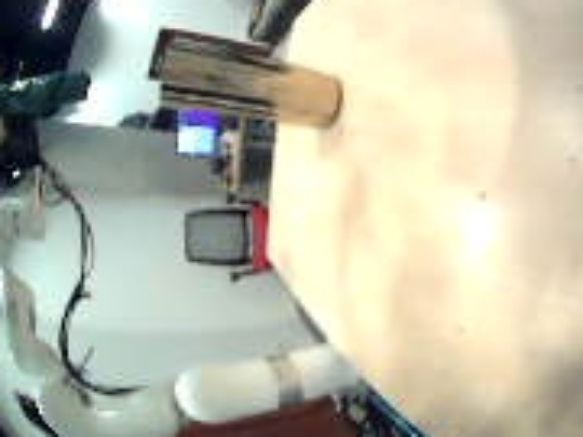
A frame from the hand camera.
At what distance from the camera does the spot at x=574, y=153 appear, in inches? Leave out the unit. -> 3.4
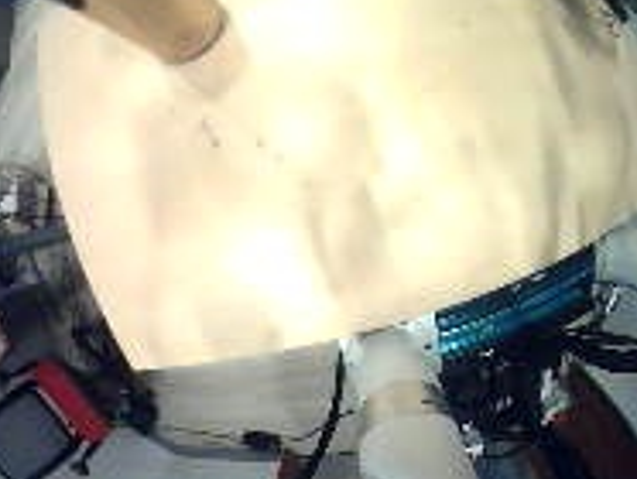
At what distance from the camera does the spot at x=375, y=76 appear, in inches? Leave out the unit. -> 9.8
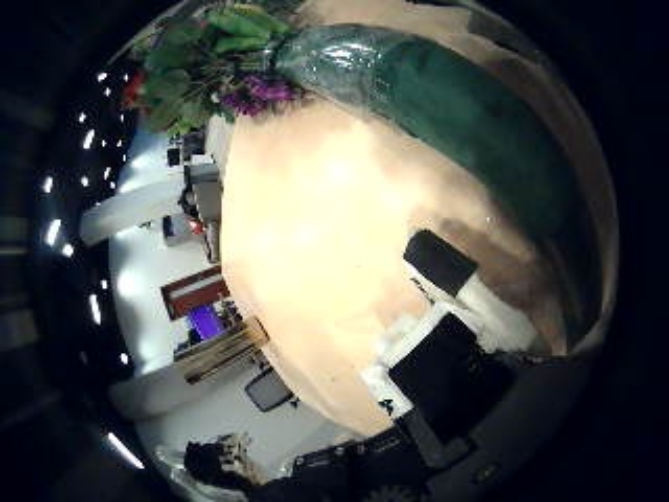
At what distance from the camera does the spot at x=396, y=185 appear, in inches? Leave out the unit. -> 3.5
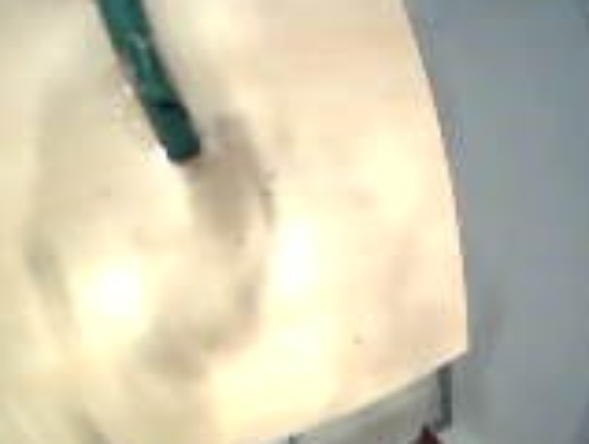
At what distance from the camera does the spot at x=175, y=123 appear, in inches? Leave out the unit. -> 8.7
